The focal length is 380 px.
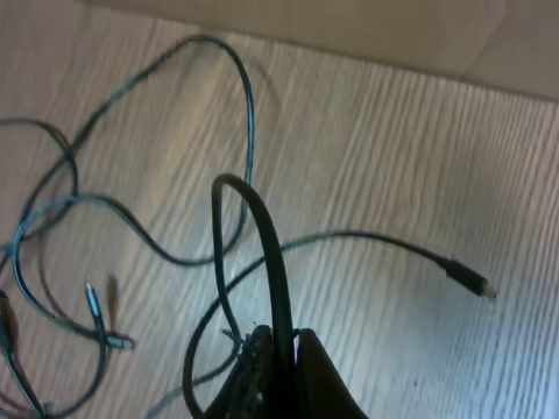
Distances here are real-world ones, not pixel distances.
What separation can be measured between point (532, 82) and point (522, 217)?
10.8 centimetres

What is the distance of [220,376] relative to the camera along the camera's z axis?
1.050 ft

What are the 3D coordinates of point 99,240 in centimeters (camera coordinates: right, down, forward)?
(-16.3, 2.8, 34.9)

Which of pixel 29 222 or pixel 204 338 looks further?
pixel 29 222

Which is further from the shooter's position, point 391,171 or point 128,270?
point 128,270

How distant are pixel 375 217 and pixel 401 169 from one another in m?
0.046

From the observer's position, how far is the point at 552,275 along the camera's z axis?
0.950ft

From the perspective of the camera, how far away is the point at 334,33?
30.6 centimetres

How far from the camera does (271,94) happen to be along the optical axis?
0.340 m

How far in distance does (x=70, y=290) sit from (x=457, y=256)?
339 millimetres

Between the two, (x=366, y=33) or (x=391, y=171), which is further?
(x=391, y=171)

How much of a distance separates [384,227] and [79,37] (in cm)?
34.5

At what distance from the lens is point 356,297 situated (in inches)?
12.22

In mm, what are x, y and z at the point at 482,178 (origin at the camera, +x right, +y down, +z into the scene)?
(168, -26, 305)

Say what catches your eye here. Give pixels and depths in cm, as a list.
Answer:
- free plug [472, 279]: 29.8 cm

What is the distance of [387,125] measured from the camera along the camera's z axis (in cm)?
32.1

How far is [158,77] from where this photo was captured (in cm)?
35.8

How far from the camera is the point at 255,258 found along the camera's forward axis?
326mm
